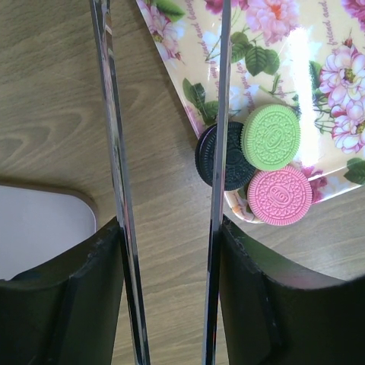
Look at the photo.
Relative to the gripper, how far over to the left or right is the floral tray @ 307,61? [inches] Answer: right: 4
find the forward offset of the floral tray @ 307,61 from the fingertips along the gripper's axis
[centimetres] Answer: 10
